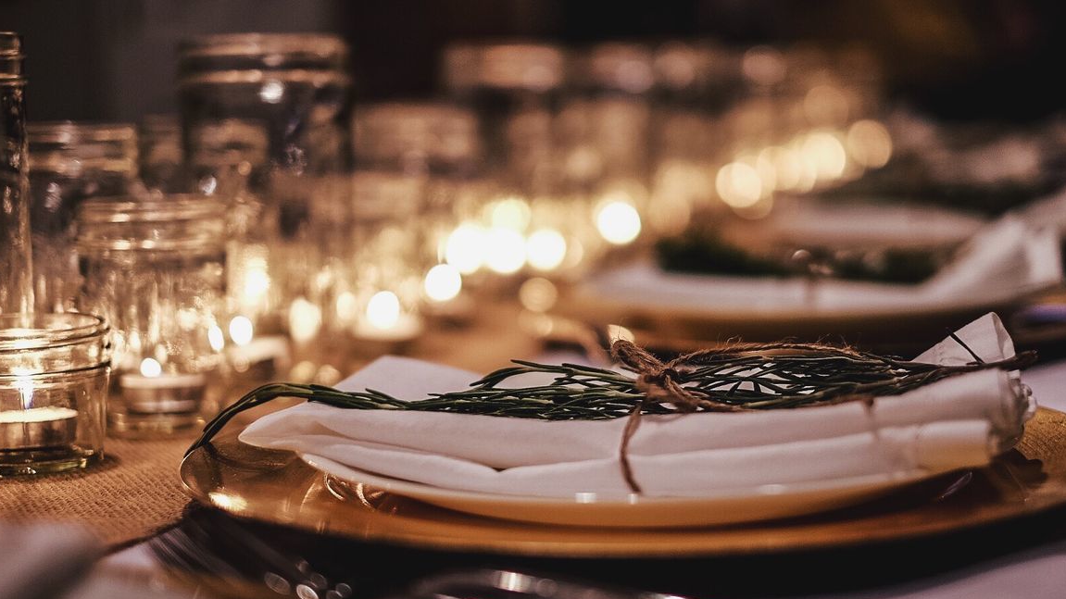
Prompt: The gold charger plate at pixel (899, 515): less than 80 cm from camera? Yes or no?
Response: yes

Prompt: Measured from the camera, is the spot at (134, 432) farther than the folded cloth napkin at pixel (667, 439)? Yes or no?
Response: yes

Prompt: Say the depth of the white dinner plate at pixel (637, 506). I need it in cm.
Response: Maybe 63.2 cm.

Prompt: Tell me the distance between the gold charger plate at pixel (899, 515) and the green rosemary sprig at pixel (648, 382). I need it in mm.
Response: Around 105 mm, point to point.

